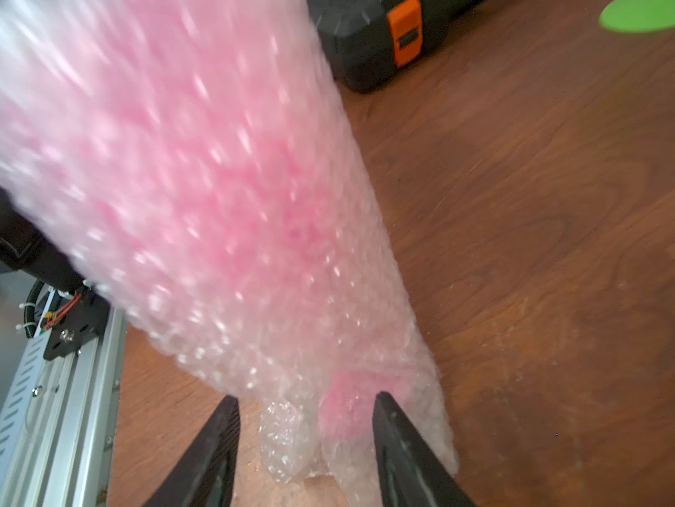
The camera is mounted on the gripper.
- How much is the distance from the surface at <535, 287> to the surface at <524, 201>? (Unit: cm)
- It's about 5.6 centimeters.
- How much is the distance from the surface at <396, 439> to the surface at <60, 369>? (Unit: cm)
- It's about 36.0 centimeters.
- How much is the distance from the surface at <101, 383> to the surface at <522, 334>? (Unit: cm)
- It's about 32.2 centimeters.
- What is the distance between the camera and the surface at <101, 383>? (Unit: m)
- The surface at <101, 383> sits about 0.235 meters away.
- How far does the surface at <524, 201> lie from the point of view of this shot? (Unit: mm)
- Around 191 millimeters.
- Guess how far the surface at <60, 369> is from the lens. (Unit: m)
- Close to 0.264 meters.
